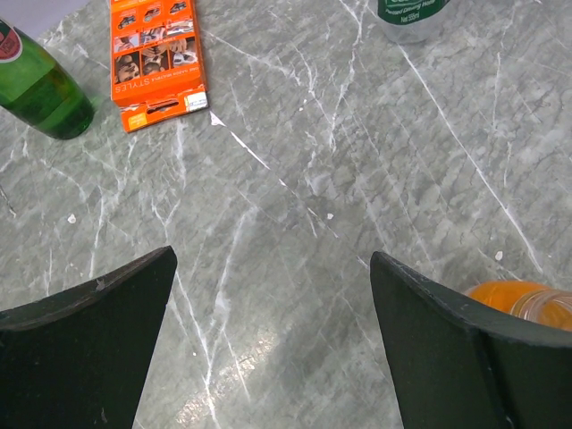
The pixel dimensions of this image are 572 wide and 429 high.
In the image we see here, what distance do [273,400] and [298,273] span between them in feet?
0.332

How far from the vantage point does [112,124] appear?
387 millimetres

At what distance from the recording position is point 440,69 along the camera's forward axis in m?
0.356

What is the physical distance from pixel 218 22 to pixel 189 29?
48 millimetres

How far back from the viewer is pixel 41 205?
362 millimetres

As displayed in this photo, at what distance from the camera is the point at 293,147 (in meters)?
0.347

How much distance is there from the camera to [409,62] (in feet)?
1.194

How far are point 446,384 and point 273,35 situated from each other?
41.1cm

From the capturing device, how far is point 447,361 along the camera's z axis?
7.9 centimetres

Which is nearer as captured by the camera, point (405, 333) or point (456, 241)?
point (405, 333)

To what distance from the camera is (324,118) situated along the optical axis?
13.90 inches

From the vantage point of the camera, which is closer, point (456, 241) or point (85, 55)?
point (456, 241)

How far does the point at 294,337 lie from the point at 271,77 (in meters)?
0.269

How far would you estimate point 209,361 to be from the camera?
0.940ft

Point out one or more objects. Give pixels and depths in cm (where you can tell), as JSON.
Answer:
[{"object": "squat orange bottle", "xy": [527, 299], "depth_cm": 17.7}, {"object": "orange snack box", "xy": [156, 58], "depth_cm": 37.9}, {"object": "stubby grey-green bottle", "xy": [407, 16], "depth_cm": 33.3}, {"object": "tall green glass bottle", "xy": [40, 85]}]

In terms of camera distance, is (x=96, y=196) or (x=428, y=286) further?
(x=96, y=196)

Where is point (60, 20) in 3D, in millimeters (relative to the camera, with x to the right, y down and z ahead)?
(-300, -262, 462)

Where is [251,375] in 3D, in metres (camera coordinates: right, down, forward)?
(-0.027, 0.127, 0.278)
